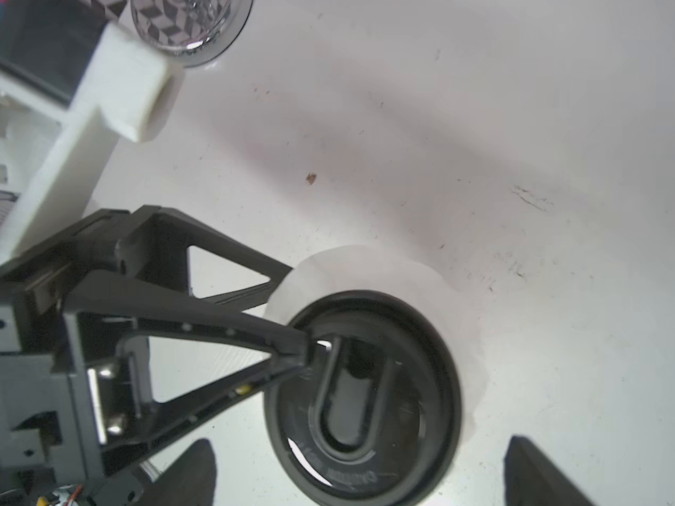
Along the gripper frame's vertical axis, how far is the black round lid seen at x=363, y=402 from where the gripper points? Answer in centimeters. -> It's 3.1 cm down.
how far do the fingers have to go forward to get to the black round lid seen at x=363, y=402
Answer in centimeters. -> About 4.3 cm, forward only.
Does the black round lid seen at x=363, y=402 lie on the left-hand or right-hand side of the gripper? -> right
